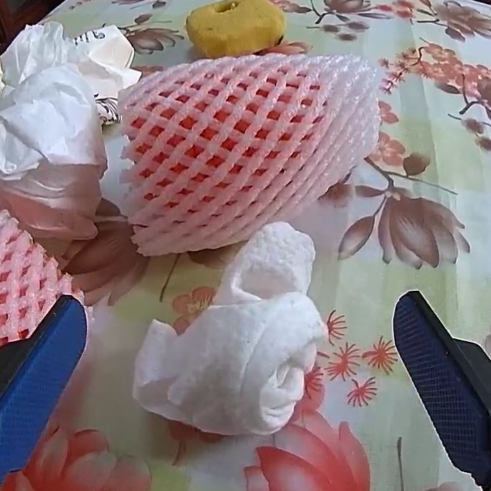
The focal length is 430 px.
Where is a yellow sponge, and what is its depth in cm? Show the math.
Location: (247, 24)
Endpoints: (189, 37), (284, 16)
Apparent size = √((284 − 189)² + (37 − 16)²) = 97 px
Physical size ≈ 7.1 cm
Distance = focal length × physical size ÷ apparent size = 430 × 7.1 ÷ 97 = 31.5 cm
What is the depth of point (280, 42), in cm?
33.0
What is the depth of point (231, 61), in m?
0.182
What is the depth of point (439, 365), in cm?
8.6
